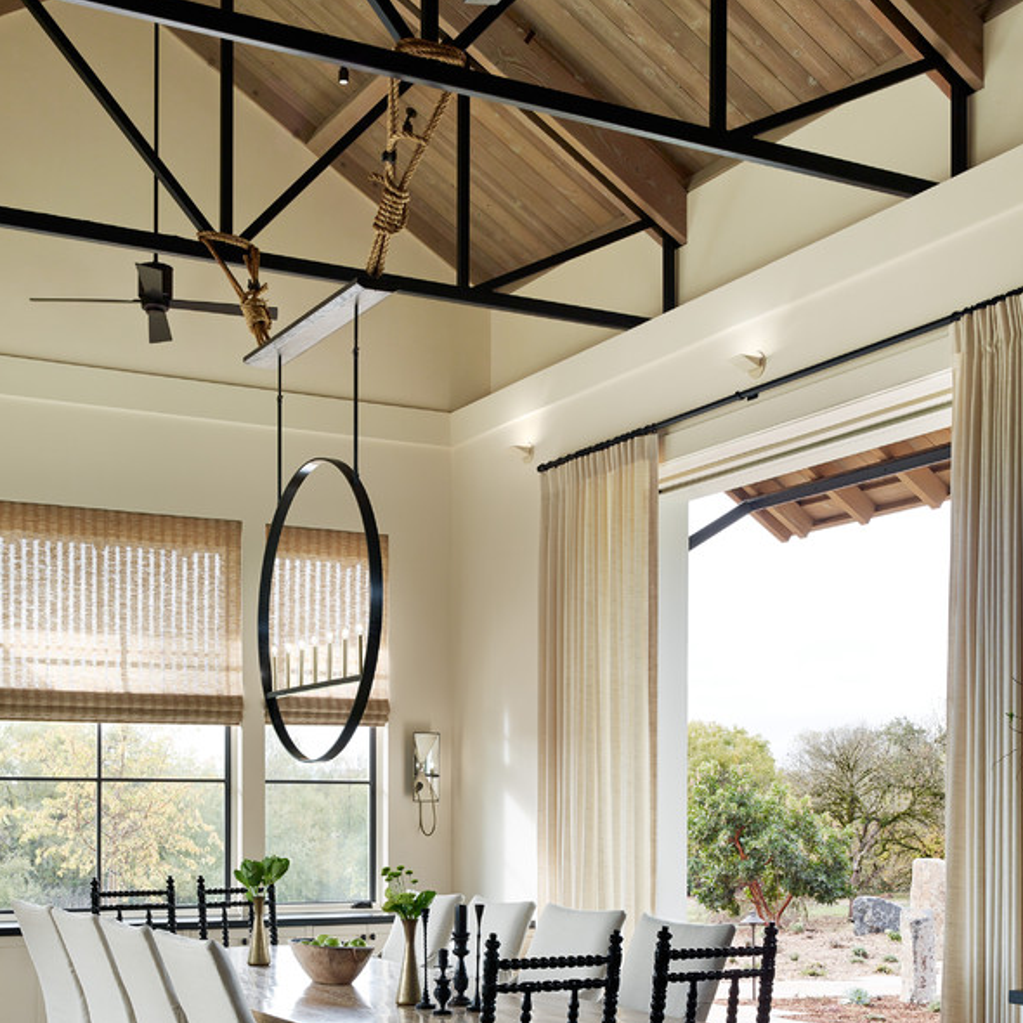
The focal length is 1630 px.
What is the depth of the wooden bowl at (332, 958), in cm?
612.5
